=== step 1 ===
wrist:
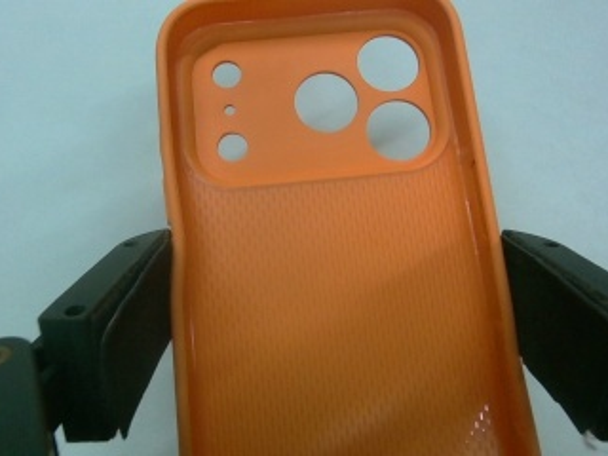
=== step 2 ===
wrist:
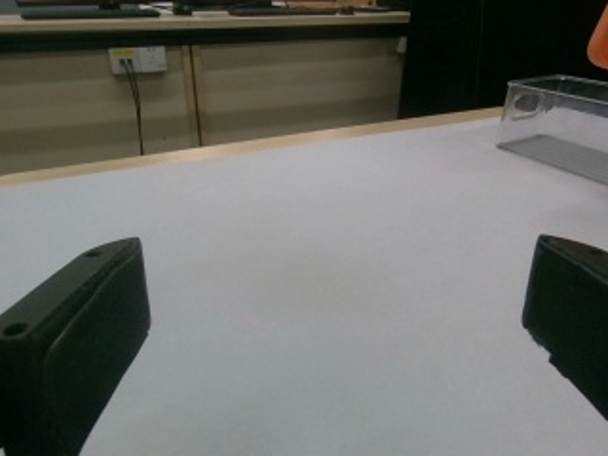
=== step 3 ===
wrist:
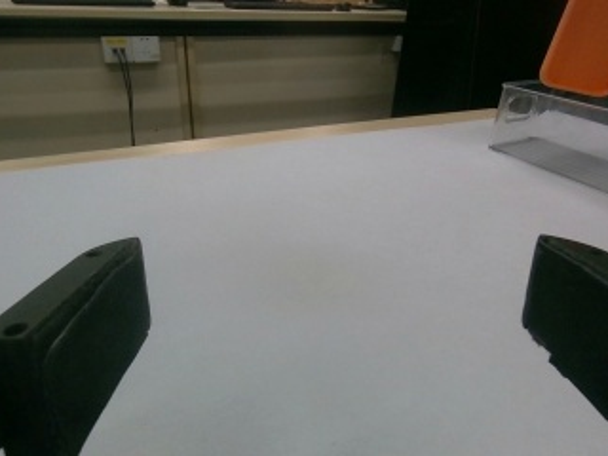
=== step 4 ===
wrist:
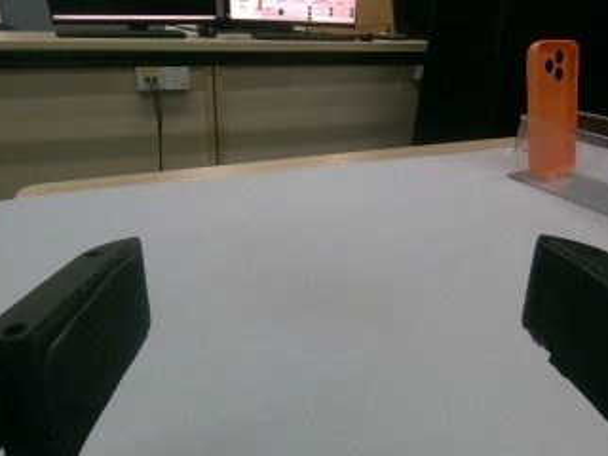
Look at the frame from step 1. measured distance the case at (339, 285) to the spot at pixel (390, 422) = 0.030 meters
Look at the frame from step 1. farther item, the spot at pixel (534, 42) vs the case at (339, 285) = the spot at pixel (534, 42)
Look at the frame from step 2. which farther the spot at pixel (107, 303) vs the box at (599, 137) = the box at (599, 137)
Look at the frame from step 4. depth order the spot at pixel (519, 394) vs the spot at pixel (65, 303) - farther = the spot at pixel (519, 394)
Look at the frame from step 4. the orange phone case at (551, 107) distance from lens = 0.485 meters
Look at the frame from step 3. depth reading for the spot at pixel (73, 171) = 0.375 meters
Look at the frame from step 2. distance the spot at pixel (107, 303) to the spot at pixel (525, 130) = 0.480 meters
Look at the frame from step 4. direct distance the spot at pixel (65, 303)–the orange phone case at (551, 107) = 0.554 meters
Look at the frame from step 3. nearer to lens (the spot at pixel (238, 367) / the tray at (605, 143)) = the spot at pixel (238, 367)
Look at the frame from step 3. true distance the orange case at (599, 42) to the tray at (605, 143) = 0.102 meters
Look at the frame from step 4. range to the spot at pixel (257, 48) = 1.432 meters
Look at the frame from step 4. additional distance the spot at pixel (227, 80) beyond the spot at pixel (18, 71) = 0.301 meters
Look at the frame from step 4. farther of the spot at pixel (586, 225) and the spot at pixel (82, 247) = the spot at pixel (586, 225)
